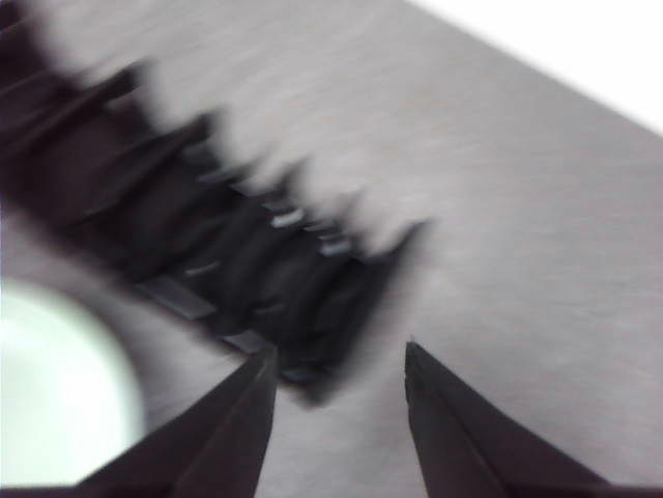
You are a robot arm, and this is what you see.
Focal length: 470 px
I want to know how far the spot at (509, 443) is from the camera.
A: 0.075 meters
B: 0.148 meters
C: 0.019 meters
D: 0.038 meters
A
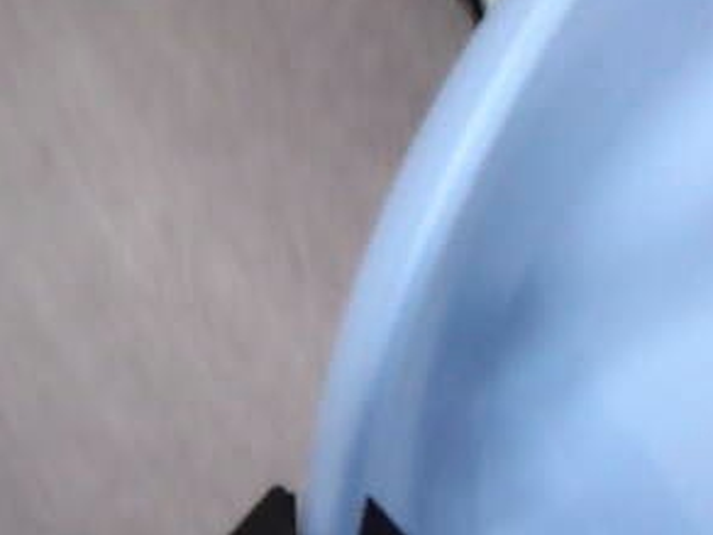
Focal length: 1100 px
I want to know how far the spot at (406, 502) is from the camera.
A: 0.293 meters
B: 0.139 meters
B
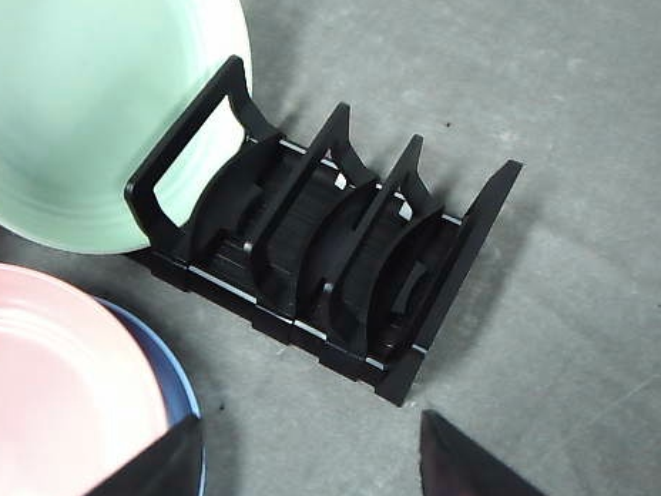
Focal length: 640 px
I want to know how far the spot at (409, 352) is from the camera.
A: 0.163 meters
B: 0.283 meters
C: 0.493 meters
B
